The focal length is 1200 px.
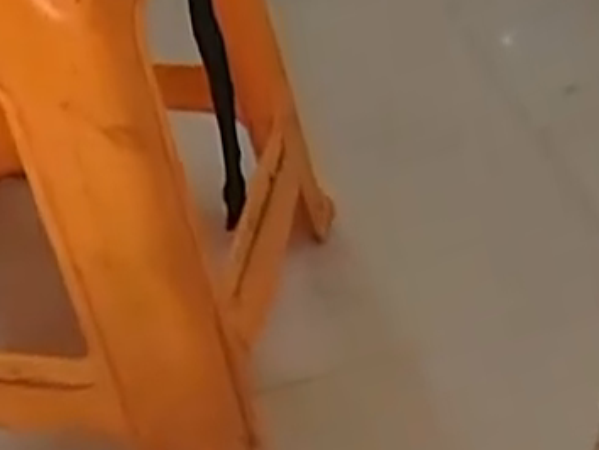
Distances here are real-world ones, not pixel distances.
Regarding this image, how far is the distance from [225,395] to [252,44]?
31.4cm

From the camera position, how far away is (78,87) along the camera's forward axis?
27.53 inches

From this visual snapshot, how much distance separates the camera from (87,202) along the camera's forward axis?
748mm

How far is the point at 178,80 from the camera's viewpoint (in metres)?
1.109

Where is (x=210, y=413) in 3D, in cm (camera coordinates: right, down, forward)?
(-6.6, 14.0, 90.6)

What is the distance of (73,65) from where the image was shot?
688 mm

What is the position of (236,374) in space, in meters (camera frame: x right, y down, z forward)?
(-0.048, 0.112, 0.916)

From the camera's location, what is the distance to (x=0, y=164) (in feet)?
4.082

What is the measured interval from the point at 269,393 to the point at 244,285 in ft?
0.365

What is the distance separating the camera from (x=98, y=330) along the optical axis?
826mm

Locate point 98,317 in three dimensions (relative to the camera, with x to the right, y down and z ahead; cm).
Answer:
(-13.6, 6.2, 81.7)

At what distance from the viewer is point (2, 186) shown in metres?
1.265

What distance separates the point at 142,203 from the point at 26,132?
9.7 cm

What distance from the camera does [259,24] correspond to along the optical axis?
1033 mm

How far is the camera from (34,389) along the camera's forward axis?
0.881 metres
